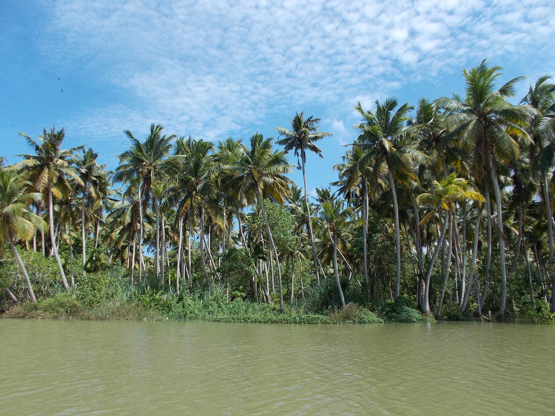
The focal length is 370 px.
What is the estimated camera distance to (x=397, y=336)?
15070 millimetres

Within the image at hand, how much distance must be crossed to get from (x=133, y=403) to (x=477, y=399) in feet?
19.9

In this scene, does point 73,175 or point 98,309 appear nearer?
point 98,309

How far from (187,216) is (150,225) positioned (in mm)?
8971

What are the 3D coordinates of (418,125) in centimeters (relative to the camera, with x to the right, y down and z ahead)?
(904, -533, 2388)

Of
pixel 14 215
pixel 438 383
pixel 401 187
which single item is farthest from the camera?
pixel 401 187

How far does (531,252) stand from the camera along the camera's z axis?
3788 cm

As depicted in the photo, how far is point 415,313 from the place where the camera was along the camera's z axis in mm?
22234

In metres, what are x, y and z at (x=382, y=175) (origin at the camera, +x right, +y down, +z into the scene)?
(7.46, -2.32, 26.36)

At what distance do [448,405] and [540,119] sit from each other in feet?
70.1

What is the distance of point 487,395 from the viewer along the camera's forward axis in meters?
6.88

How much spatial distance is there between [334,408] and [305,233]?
1196 inches

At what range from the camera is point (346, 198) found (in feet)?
114

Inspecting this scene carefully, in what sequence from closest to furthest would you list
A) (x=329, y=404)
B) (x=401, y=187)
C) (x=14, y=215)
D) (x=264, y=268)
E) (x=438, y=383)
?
(x=329, y=404), (x=438, y=383), (x=14, y=215), (x=401, y=187), (x=264, y=268)

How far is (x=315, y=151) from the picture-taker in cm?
3102

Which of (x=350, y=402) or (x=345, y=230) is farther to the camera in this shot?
(x=345, y=230)

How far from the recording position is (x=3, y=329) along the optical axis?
16906mm

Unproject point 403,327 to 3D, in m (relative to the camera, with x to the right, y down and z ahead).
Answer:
(6.37, 6.06, 18.80)

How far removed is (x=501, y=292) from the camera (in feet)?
78.5

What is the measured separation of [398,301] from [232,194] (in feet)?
44.9

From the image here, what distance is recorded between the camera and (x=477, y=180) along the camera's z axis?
23.1 meters

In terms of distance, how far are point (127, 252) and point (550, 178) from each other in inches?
1659
